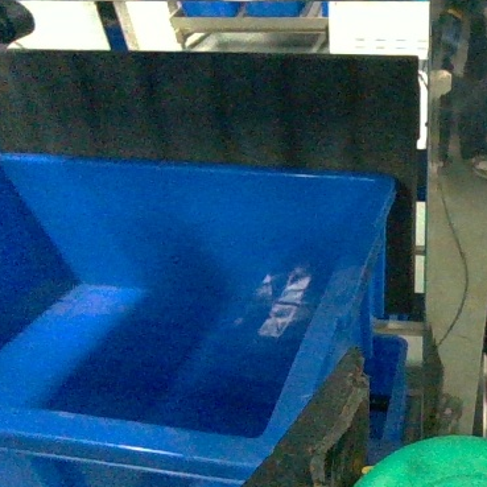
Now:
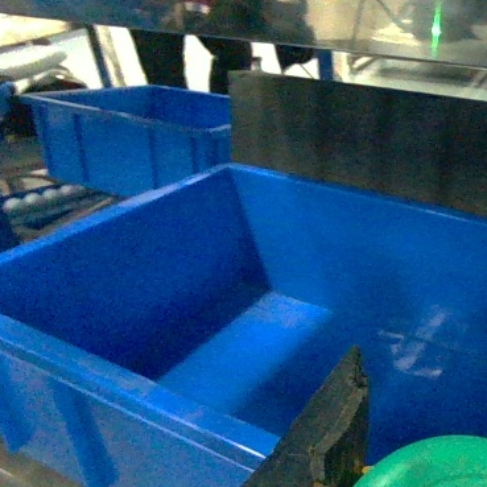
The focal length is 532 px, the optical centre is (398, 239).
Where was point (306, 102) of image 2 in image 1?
[65, 76]
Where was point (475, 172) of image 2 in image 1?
[252, 123]
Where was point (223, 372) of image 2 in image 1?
[24, 374]
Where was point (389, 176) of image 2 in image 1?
[171, 141]
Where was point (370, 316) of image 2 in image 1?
[187, 286]
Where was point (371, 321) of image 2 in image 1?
[189, 291]
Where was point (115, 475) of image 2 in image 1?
out of view
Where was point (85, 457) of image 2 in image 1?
out of view
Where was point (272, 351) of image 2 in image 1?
[81, 342]
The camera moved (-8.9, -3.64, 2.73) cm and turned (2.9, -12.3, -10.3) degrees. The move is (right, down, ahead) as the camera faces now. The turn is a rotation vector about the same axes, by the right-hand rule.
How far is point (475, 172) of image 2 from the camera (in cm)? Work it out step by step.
Same point in image 1: (252, 123)
Lens distortion: small
Without the rotation = (252, 123) rotated by (-2.9, 12.3, 10.3) degrees = (390, 141)
Disparity in x = 390 - 475 = -85 px
Pixels from centre = 390 - 398 = -8 px
Depth = (focal length * move right - pixels from centre * move ahead) / disparity = (532 * (-8.9) - (-8) * 2.73) / (-85) = (-4734.8 - (-21.84)) / (-85) = -4712.96 / (-85) = 55.4 cm
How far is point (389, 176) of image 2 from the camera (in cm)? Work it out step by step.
Same point in image 1: (171, 141)
Lens distortion: small
Without the rotation = (171, 141) rotated by (-2.9, 12.3, 10.3) degrees = (314, 147)
Disparity in x = 314 - 389 = -75 px
Pixels from centre = 314 - 398 = -84 px
Depth = (focal length * move right - pixels from centre * move ahead) / disparity = (532 * (-8.9) - (-84) * 2.73) / (-75) = (-4734.8 - (-229.32)) / (-75) = -4505.48 / (-75) = 60.1 cm
